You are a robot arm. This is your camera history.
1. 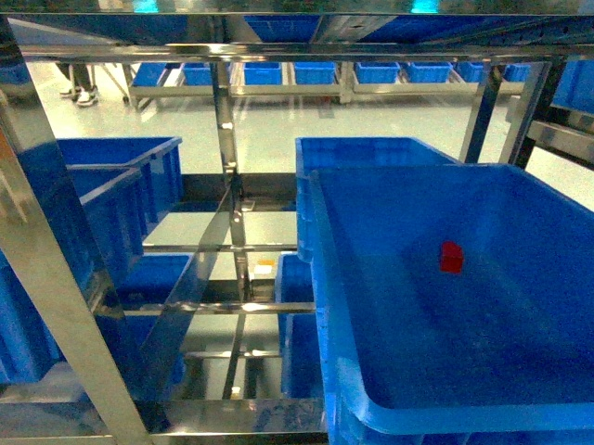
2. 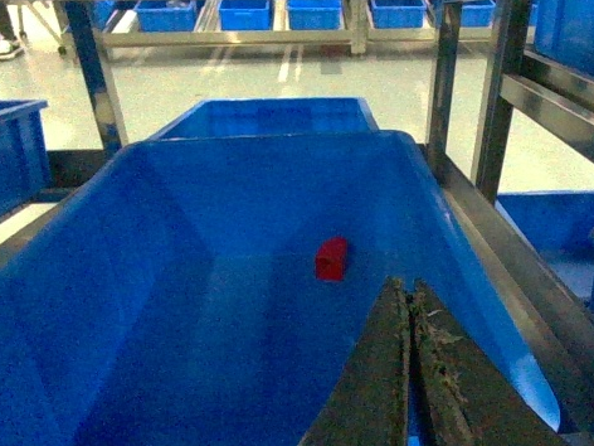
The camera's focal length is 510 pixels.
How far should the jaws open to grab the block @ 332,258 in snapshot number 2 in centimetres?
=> 4.0 centimetres
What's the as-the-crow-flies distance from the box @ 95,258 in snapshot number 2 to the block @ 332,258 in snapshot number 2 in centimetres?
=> 25.7 centimetres
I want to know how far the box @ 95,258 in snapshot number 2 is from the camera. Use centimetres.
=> 46.0 centimetres
